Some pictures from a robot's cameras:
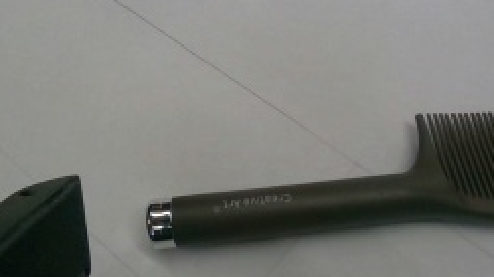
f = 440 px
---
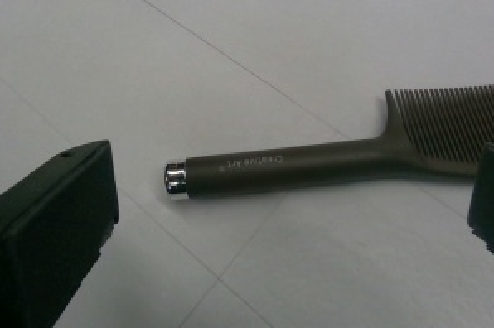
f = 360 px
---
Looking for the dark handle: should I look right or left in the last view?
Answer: Right.
